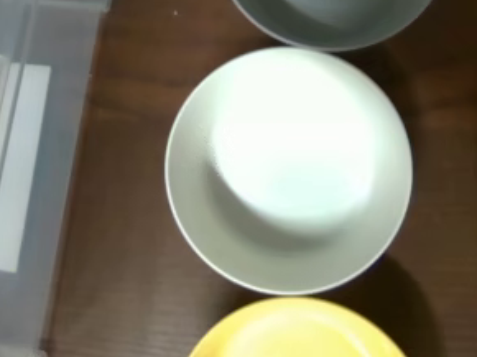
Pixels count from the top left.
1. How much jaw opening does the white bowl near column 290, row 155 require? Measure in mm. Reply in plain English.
The white bowl near column 290, row 155 is approximately 119 millimeters in width.
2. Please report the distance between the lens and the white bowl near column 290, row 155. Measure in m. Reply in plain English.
Measured from the camera, the white bowl near column 290, row 155 is 0.302 meters away.
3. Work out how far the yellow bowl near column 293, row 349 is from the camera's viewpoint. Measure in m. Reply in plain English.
The depth of the yellow bowl near column 293, row 349 is 0.283 meters.
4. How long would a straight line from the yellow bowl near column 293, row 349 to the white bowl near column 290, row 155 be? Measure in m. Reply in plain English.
The distance separating the yellow bowl near column 293, row 349 and the white bowl near column 290, row 155 is roughly 0.103 meters.
